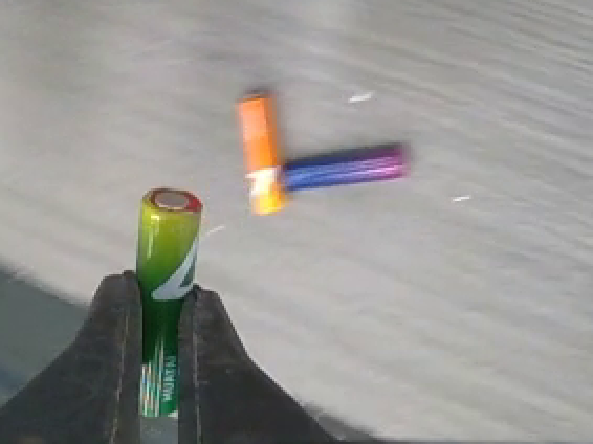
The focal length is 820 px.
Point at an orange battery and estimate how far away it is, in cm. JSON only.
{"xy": [256, 105], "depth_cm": 28.9}
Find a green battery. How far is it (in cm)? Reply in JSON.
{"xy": [168, 210], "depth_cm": 13.1}
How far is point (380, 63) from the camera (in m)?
0.28
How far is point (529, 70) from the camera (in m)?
0.26
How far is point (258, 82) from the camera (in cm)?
29.4
